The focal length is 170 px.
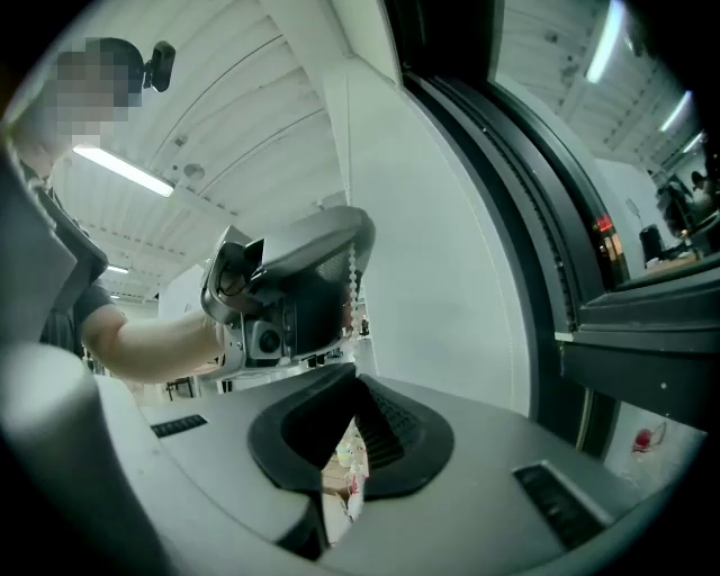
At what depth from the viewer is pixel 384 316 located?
0.895ft

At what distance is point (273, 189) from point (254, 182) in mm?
240

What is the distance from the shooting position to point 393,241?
28.3 centimetres

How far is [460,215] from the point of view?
0.252m

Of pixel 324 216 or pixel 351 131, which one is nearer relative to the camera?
pixel 324 216

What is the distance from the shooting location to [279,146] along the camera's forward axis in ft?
4.059

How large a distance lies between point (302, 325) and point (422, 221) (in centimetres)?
25.6

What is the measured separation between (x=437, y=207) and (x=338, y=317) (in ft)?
0.859

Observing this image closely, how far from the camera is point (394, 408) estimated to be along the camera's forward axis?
0.232 ft

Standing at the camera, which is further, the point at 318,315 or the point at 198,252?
the point at 198,252

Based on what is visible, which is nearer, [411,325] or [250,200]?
[411,325]

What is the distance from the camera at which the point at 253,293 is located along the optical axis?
0.134 m

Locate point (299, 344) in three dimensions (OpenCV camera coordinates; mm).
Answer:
(-49, 51, 141)

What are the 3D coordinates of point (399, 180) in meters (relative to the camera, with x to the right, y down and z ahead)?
(0.086, -0.209, 0.295)

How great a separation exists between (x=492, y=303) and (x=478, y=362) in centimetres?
9.3

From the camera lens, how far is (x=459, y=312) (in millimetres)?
235

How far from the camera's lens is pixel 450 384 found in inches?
8.55

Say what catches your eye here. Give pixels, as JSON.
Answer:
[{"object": "chain", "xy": [353, 273]}]
